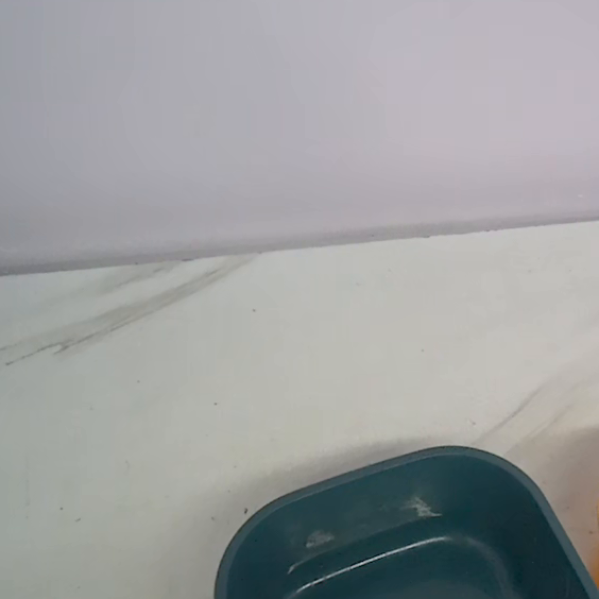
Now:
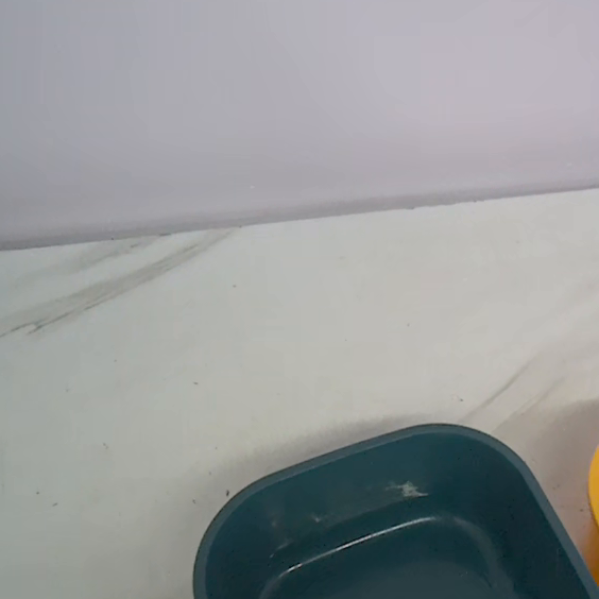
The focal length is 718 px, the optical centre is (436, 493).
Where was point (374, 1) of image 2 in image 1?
[394, 40]
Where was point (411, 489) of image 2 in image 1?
[425, 509]
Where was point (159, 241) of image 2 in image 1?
[182, 266]
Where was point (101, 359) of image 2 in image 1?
[124, 379]
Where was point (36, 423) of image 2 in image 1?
[61, 440]
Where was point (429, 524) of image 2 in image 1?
[442, 543]
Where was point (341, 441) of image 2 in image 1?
[356, 462]
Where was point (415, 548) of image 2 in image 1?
[428, 567]
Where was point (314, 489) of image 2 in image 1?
[332, 508]
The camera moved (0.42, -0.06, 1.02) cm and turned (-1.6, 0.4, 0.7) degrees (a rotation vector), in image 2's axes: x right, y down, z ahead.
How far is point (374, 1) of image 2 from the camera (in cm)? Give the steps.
Same point in image 1: (394, 40)
Lens distortion: small, but non-square pixels can throw off triangulation
Depth ≈ 45.7 cm
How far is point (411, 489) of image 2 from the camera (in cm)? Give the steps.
Same point in image 1: (425, 509)
Lens distortion: small
With the camera's turn undone = (425, 509) rotated by (1.6, -0.4, -0.7) degrees = (420, 489)
Parallax in x = 420 - 411 = 9 px, too small to triangulate
Depth ≈ 38.1 cm
